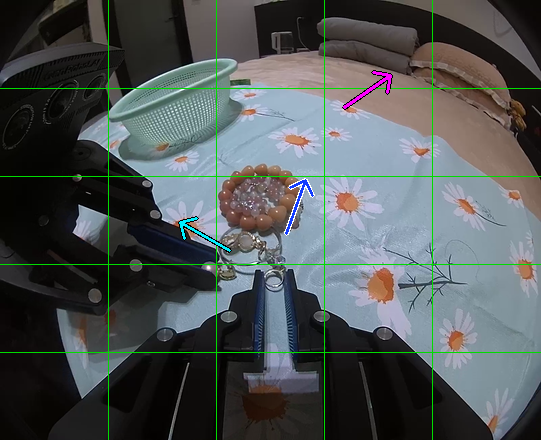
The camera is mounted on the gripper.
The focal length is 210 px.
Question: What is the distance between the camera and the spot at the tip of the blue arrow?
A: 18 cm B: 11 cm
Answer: A

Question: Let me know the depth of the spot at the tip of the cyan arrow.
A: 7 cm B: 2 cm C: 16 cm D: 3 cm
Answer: C

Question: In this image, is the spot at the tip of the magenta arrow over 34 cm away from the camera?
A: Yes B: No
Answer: A

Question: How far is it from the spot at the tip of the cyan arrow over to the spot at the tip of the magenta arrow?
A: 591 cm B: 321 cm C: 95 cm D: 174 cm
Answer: C

